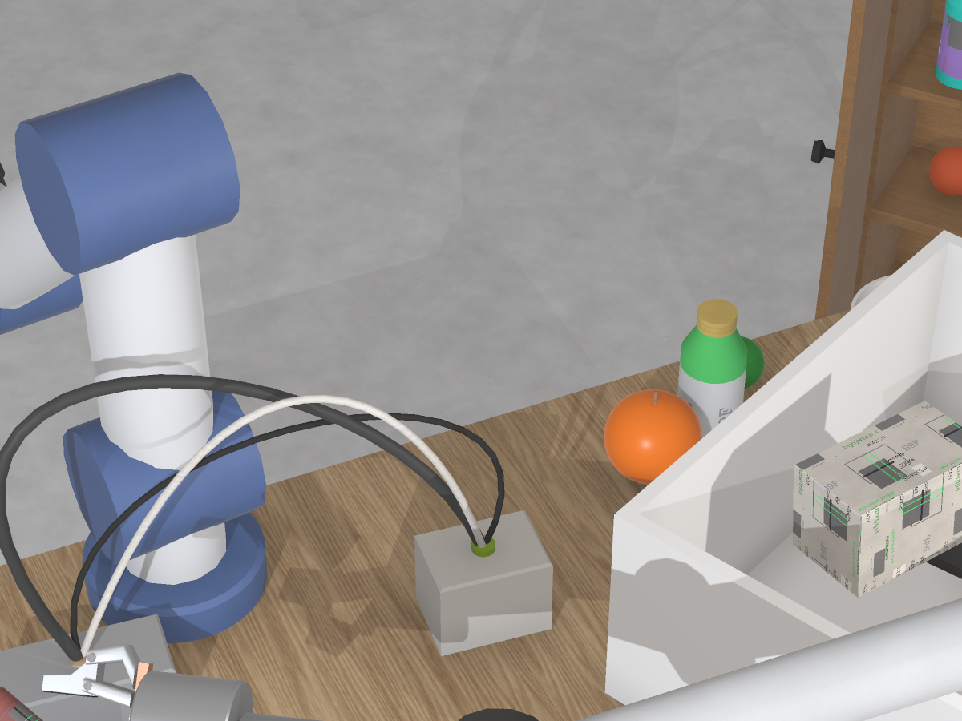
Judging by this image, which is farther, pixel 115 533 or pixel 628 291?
pixel 628 291

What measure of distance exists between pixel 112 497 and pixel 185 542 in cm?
8.3

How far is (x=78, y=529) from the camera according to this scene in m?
2.936

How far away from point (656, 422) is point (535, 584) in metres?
0.180

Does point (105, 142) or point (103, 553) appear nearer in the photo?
point (105, 142)

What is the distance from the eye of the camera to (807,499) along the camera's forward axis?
5.047ft

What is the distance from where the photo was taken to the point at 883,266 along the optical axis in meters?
3.280

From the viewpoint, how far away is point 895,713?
1405 millimetres

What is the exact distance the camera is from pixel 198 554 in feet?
5.326

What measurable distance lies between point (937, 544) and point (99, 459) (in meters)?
0.563

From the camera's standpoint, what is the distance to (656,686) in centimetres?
155.7

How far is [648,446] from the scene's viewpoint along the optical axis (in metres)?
1.717

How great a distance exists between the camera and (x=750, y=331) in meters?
3.239

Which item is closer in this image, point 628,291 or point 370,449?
point 370,449

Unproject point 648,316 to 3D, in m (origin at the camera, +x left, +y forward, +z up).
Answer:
(-0.235, 3.263, 0.061)

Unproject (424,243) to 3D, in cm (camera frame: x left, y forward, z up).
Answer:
(8.3, 339.3, 17.0)

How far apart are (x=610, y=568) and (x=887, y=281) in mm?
289
